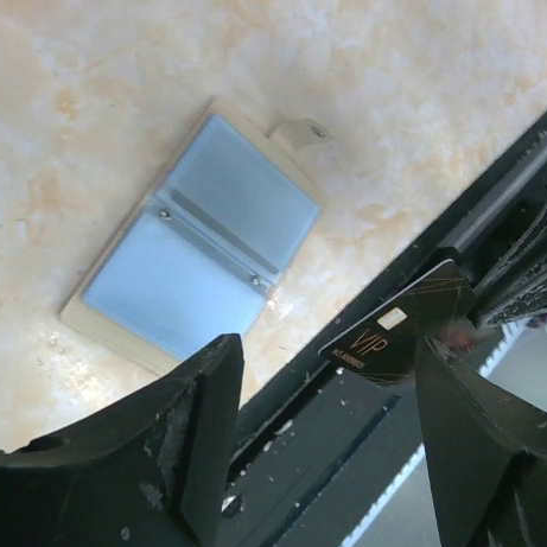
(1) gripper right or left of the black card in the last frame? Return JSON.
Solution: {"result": "left"}
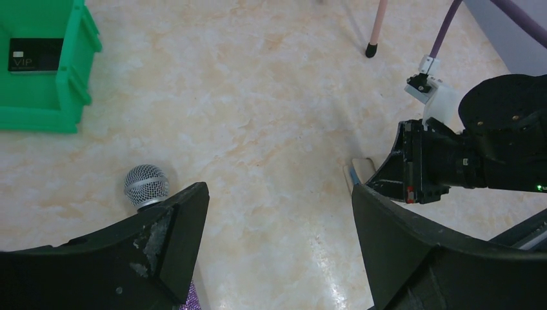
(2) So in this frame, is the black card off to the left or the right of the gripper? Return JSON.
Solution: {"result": "left"}
